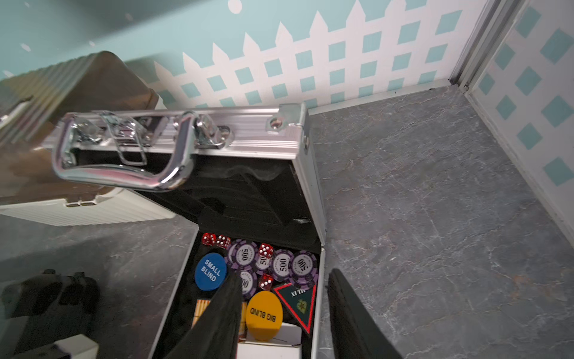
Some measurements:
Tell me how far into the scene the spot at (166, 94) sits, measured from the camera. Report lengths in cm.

43.0 centimetres, roughly.

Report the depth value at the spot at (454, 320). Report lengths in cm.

Approximately 23.0 centimetres.

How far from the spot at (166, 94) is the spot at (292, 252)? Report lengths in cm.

39.9 centimetres or so.

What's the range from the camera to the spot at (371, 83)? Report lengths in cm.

The camera is 43.0 centimetres from the spot at (371, 83).

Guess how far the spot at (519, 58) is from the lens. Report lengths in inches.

Estimated at 12.4 inches.

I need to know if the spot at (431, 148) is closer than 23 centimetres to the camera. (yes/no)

No

